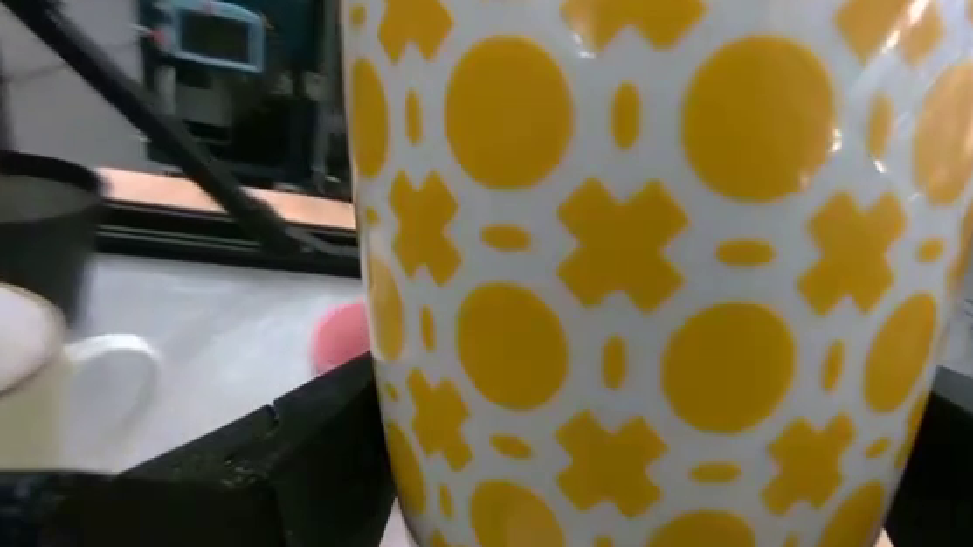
Left/right offset of the whitish coffee mug at column 56, row 385 with respect to the end effector? A rough figure will do.
left by 9 inches

How far away is the yellow patterned mug at column 673, row 123 from the hand's fingertips? A rough figure will do.
3 inches

Determine the axial distance between the fingertips and the whitish coffee mug at column 56, row 385. A rough figure will do.
4 inches

